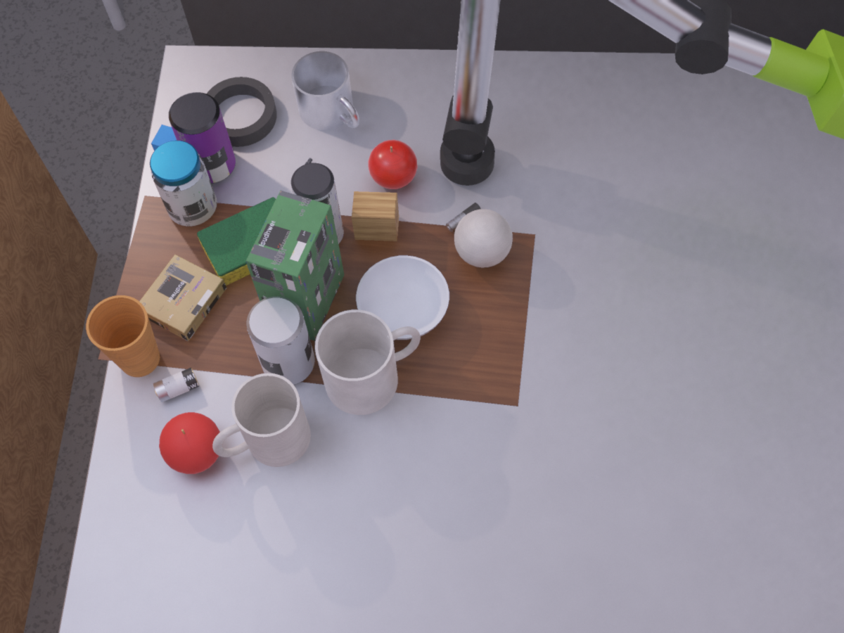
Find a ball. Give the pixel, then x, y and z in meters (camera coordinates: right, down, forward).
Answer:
(483, 238), at (0.077, -0.098, 1.376)

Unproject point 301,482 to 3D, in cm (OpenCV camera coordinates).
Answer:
(-14.4, 19.7, 131.7)

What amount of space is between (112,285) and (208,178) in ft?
2.74

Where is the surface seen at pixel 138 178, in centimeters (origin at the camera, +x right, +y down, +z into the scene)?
(-59.0, -28.6, 229.9)

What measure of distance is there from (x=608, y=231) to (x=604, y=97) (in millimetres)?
218

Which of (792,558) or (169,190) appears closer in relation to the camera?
(792,558)

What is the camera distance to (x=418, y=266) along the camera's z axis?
1.41 m

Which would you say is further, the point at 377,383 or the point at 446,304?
the point at 446,304

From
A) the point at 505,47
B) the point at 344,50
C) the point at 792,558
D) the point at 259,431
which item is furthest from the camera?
the point at 505,47

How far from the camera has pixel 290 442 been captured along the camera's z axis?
1272mm

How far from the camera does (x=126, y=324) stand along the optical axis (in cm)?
136.3

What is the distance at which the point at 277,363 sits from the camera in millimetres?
1306

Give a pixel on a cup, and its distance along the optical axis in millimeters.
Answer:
[122, 330], 1368 millimeters

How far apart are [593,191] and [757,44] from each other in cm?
34.6

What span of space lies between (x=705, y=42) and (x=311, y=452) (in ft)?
2.12

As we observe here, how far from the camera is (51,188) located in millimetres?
1970

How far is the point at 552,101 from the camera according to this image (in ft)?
5.09

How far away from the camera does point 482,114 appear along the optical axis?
4.538ft

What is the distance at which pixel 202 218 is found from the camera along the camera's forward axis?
4.797ft
